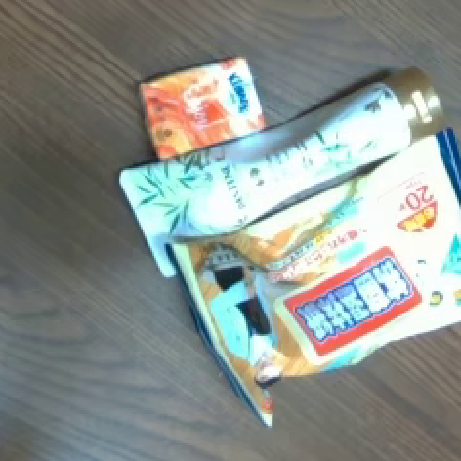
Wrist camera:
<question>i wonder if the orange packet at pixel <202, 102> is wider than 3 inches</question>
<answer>no</answer>
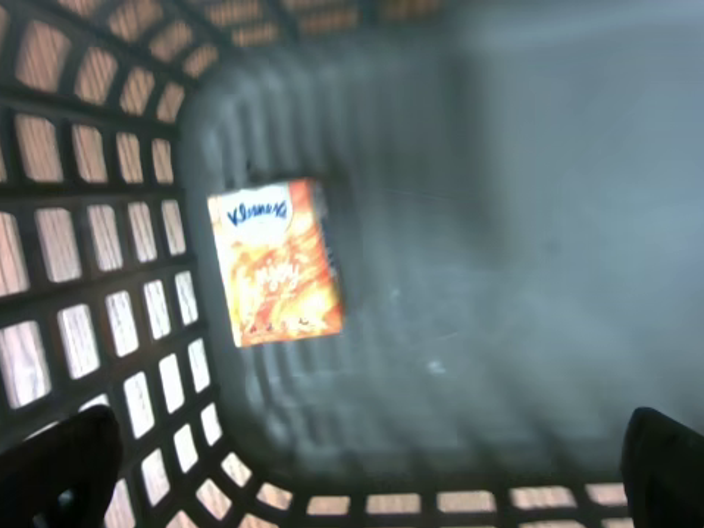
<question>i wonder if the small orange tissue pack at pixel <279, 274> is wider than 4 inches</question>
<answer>no</answer>
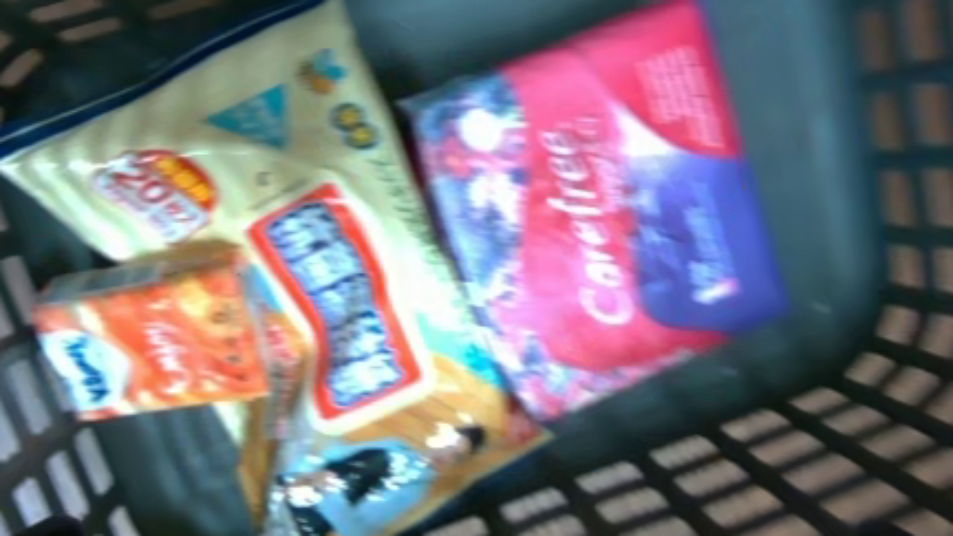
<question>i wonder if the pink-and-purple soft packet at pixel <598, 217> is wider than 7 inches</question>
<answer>no</answer>
